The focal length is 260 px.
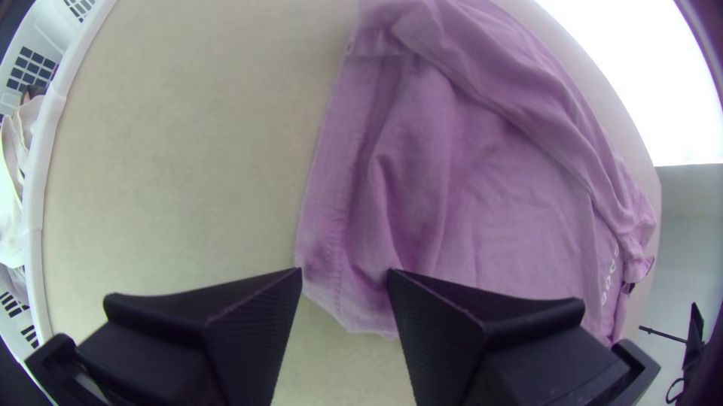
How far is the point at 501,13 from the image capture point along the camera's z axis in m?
0.136

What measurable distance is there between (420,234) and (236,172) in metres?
0.098

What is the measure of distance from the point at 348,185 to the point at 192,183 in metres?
0.081

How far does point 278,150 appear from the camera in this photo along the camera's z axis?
0.414ft

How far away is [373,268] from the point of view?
0.399 feet

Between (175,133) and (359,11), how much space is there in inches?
5.19

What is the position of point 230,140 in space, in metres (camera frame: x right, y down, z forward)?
(-0.058, -0.035, 0.122)

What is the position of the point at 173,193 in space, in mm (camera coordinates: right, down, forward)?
(-90, -8, 117)

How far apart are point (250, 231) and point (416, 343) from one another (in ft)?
0.303

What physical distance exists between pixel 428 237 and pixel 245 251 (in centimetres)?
9.3

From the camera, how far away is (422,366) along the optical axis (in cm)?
7.1

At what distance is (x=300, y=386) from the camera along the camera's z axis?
0.427 feet

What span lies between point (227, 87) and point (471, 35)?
0.144m

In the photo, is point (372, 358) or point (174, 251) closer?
point (174, 251)

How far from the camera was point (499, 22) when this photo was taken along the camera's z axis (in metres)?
0.127

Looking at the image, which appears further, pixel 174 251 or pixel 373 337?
pixel 373 337

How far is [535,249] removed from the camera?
0.158 m

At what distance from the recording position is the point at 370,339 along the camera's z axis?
0.449ft

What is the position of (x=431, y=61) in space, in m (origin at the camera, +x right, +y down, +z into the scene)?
(0.050, -0.084, 0.125)

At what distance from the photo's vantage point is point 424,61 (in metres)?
0.125
